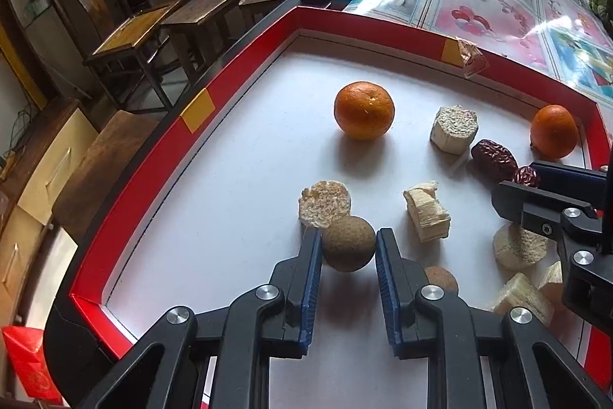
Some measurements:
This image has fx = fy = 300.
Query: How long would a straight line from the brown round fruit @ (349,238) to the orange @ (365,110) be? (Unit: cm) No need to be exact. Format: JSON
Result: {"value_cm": 7}
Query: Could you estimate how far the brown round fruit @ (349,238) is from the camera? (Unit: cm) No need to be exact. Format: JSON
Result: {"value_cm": 11}
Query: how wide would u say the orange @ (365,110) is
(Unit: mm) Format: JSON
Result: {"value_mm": 32}
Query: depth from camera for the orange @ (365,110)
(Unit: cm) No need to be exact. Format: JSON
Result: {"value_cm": 15}
